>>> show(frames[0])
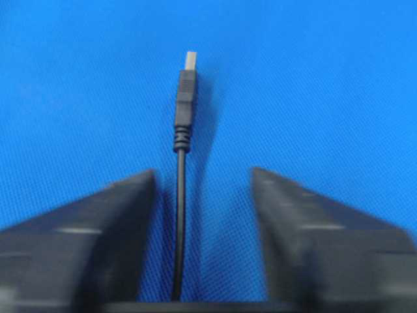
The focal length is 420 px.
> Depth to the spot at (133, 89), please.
That's 182 mm.
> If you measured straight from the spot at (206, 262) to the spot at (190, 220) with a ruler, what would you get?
About 18 mm apart.
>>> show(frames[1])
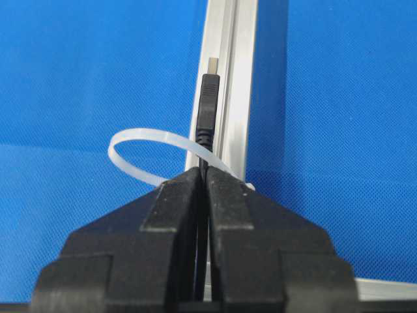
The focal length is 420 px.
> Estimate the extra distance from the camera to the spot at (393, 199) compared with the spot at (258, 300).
By about 163 mm.
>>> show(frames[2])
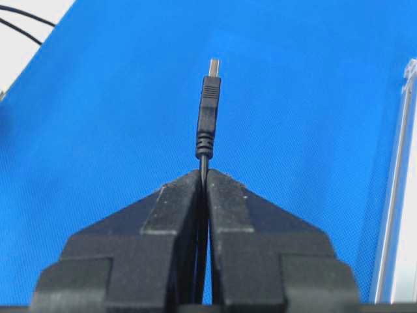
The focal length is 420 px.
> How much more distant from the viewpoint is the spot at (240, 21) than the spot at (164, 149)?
Around 49 mm, I think.
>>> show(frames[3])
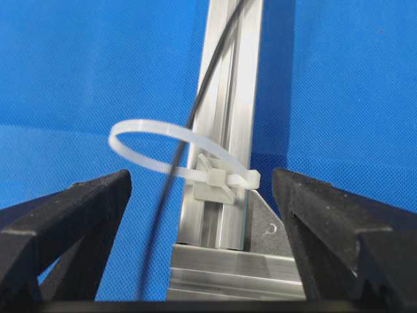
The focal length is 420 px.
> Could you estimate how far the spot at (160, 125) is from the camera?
It's about 147 mm away.
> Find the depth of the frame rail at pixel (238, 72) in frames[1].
About 233 mm.
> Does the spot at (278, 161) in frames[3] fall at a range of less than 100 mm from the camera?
no
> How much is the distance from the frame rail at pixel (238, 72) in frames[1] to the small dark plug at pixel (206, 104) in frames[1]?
Approximately 75 mm.
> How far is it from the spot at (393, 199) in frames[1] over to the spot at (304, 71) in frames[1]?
I'd say 93 mm.
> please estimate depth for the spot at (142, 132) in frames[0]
I'd estimate 173 mm.
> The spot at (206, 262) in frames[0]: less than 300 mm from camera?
yes
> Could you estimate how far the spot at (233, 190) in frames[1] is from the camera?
115 mm.
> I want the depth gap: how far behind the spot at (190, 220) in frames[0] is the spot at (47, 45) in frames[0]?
Something like 33 mm.
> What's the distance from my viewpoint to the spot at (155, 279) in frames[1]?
That's 67 mm.
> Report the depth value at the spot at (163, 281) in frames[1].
Looks like 67 mm.
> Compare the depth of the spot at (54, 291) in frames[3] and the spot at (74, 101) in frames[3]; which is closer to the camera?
Closer: the spot at (54, 291) in frames[3]
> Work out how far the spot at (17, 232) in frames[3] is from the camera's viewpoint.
It's 81 mm away.
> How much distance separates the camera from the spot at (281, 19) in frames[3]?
I'd estimate 264 mm.
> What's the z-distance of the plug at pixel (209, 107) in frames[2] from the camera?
About 164 mm.
